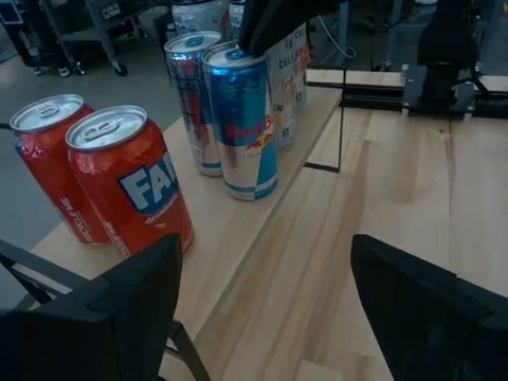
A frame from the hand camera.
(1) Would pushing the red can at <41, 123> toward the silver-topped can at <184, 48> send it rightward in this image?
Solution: yes
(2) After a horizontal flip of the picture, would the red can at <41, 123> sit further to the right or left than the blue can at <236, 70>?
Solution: right
